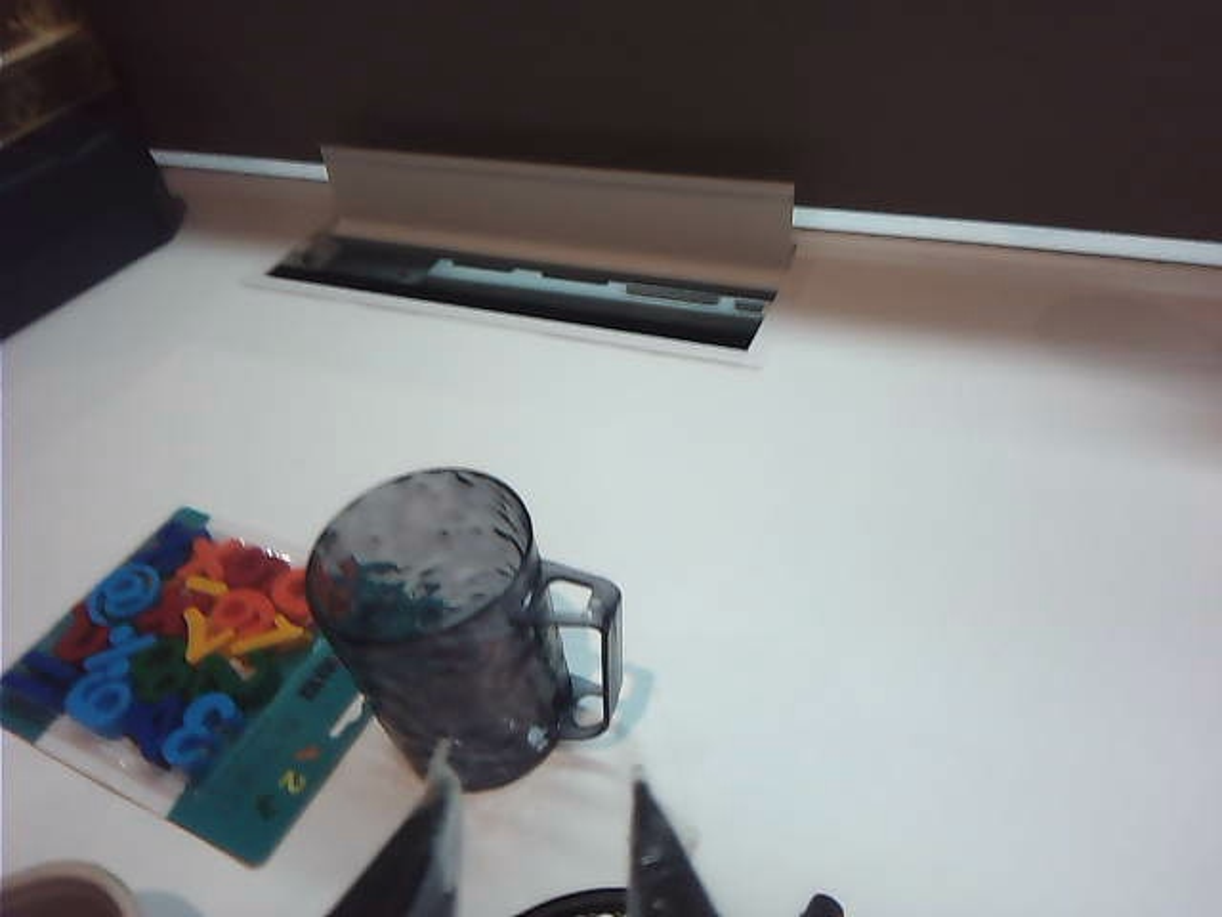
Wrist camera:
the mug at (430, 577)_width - 0.08 m
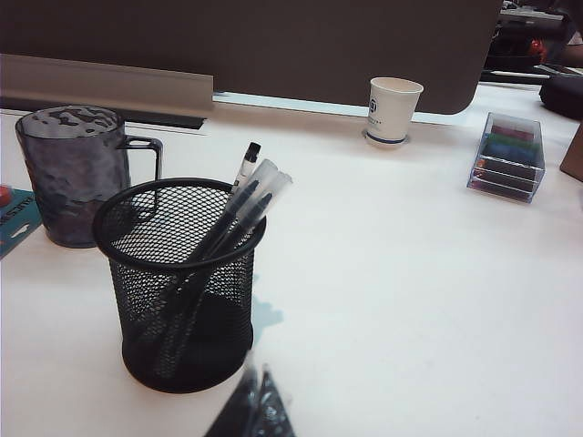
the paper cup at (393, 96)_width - 0.06 m
